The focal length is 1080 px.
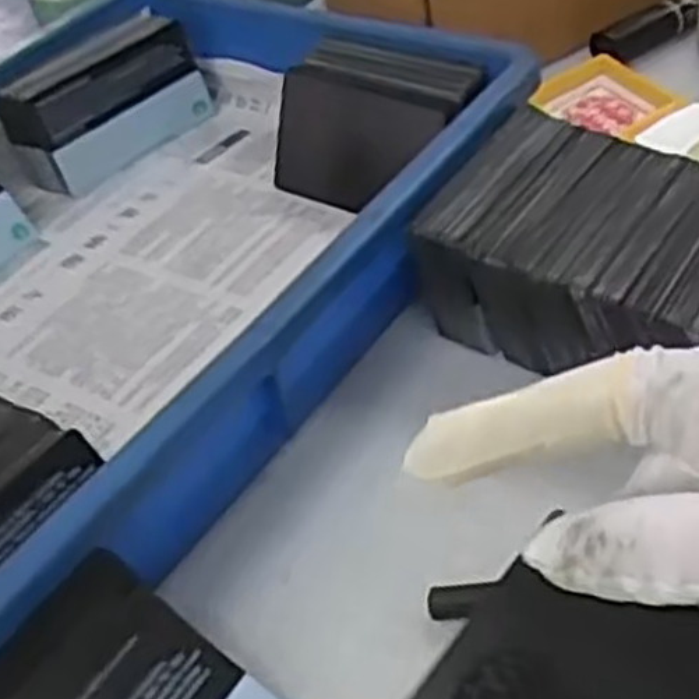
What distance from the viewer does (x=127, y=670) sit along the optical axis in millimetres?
304

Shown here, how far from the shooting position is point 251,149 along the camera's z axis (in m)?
0.52

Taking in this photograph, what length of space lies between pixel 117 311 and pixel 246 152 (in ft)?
0.37

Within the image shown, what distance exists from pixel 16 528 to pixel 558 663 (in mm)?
169

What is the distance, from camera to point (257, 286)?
44.3 centimetres

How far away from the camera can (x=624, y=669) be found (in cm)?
23.0

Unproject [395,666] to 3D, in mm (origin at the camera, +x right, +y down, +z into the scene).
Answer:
(14, 90, 318)

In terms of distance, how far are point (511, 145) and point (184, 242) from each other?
15.3 centimetres

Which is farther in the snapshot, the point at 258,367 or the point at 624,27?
the point at 624,27

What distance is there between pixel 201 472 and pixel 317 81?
0.645ft

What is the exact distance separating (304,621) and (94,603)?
2.50 inches

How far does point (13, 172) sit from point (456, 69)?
0.709 ft

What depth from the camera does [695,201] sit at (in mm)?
369

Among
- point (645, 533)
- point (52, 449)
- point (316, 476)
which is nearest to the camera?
point (645, 533)

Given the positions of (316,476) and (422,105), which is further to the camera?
(422,105)

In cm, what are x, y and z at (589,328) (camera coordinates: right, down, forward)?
(8.0, -0.7, 35.3)

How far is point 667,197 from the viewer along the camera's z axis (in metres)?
0.37

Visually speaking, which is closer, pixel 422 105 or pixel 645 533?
pixel 645 533

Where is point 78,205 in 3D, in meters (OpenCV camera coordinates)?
(-0.123, -0.067, 0.509)

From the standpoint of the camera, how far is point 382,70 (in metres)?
0.45

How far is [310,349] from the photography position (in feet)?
1.20

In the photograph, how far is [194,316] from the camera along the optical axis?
0.44 metres

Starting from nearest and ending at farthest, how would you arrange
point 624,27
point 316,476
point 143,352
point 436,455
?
point 436,455, point 316,476, point 143,352, point 624,27
